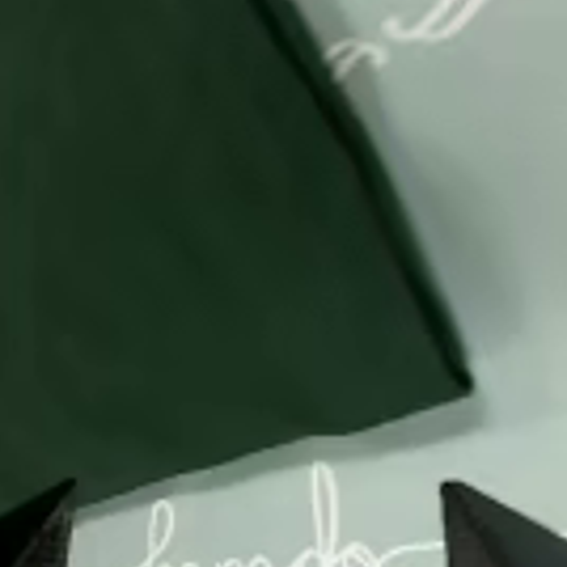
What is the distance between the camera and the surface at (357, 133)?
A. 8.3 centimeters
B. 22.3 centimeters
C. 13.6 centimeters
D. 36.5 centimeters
B.
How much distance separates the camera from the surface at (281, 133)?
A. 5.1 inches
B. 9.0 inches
B.
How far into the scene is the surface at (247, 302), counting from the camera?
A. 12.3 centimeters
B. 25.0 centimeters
B.
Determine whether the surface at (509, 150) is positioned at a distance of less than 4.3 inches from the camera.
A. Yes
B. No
B.
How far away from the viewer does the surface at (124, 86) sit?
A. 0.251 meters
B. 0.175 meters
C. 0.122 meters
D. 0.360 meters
A.
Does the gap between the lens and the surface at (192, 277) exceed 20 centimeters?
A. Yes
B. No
A.
